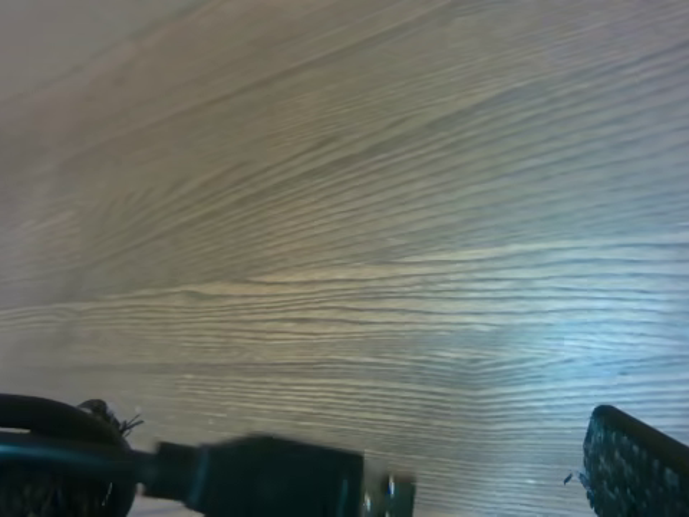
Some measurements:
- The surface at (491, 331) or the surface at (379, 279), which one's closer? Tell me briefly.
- Looks like the surface at (491, 331).
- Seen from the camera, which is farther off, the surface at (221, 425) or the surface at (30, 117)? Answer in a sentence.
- The farther one is the surface at (30, 117).
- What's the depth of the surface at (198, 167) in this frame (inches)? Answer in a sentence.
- The surface at (198, 167) sits about 19.3 in away.
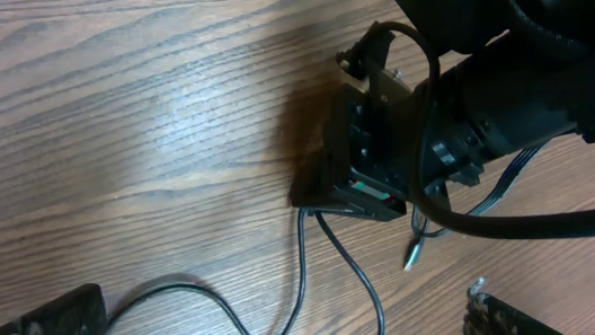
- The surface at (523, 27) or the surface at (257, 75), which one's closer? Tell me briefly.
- Looks like the surface at (523, 27).
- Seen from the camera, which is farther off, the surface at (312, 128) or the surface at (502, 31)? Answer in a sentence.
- The farther one is the surface at (312, 128).
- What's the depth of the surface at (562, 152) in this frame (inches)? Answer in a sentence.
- The surface at (562, 152) sits about 17.9 in away.
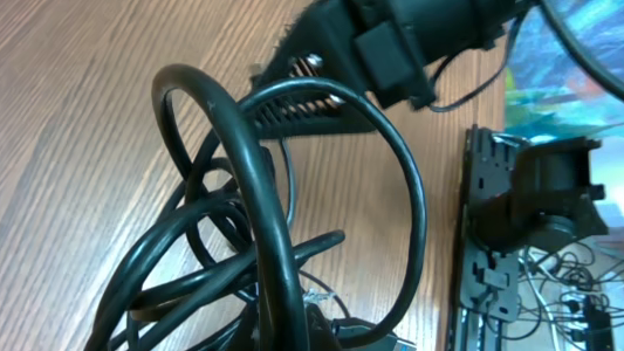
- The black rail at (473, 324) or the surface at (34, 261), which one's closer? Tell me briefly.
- Looks like the surface at (34, 261).
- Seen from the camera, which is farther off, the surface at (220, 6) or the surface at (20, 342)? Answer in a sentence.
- The farther one is the surface at (220, 6).
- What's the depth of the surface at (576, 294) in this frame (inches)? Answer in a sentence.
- The surface at (576, 294) sits about 55.7 in away.
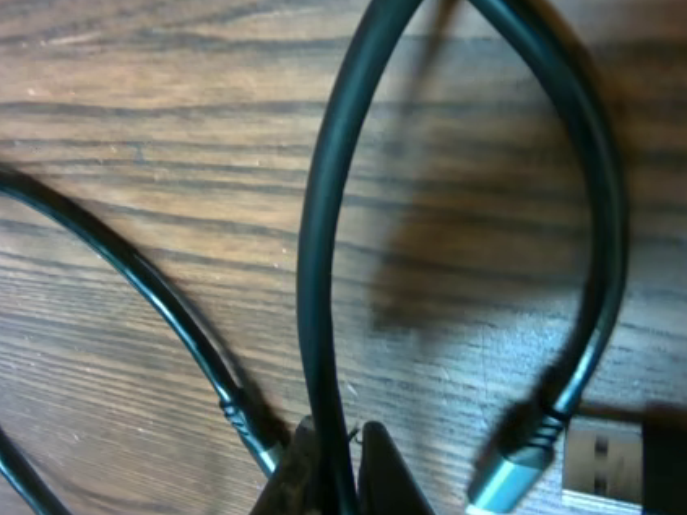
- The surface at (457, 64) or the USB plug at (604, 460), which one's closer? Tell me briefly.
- Looks like the surface at (457, 64).
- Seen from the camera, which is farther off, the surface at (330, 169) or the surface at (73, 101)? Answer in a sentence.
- The farther one is the surface at (73, 101).
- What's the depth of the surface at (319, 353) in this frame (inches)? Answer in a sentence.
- The surface at (319, 353) sits about 3.3 in away.
